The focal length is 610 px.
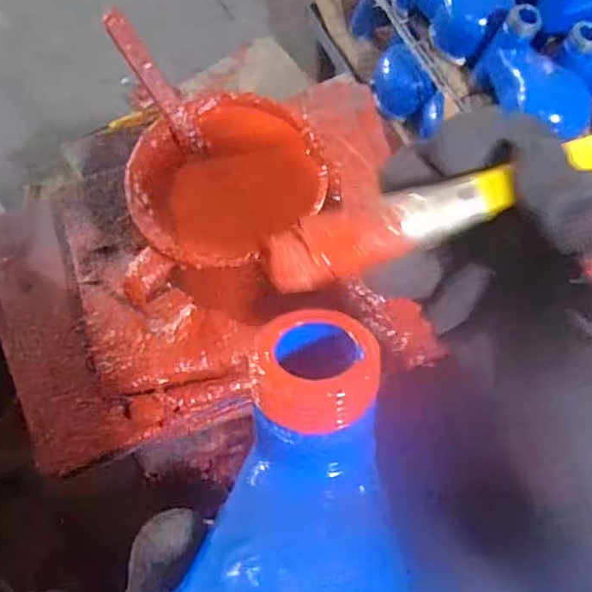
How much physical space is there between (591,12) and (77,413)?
66.0 cm

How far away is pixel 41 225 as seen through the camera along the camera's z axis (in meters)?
0.533

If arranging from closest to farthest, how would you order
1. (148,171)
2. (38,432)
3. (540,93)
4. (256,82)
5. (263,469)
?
(263,469)
(148,171)
(38,432)
(540,93)
(256,82)

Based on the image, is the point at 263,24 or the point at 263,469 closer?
the point at 263,469

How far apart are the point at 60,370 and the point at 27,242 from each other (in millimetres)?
122

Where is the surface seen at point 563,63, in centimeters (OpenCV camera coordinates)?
(26.6, -23.2, 60.5)

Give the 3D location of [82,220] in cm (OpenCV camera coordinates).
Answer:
(-17.4, -6.1, 49.6)

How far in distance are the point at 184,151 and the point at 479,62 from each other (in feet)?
1.245

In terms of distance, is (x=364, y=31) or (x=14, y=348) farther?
(x=364, y=31)

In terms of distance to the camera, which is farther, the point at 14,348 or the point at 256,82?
the point at 256,82

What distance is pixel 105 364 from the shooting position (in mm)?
444

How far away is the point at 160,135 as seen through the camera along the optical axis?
1.375 ft

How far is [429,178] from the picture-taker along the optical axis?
201mm

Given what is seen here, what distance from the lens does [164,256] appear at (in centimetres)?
38.6

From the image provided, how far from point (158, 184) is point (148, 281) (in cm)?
7.1

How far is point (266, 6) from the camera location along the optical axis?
1024 millimetres

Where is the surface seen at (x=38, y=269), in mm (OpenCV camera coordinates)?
(-210, -21, 495)

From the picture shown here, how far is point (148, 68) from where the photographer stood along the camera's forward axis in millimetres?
408

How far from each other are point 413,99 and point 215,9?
17.57 inches

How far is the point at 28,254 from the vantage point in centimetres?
50.8

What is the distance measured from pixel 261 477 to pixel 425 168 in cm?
11.1

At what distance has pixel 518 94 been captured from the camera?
1.962 feet

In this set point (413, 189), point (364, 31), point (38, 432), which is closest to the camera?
point (413, 189)
